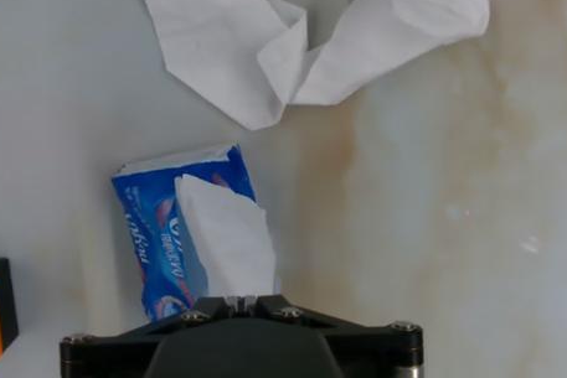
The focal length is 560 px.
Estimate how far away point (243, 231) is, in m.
0.377
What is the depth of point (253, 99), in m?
0.436
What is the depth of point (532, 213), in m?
0.450
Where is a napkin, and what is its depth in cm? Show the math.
Position in the image: (222, 216)
Endpoints: (193, 242), (266, 225)
Apparent size = sqrt((266 - 193)^2 + (242 - 225)^2) = 75 px
Physical size: about 5.1 cm
Depth = focal length * physical size / apparent size = 560 * 5.1 / 75 = 38.1 cm
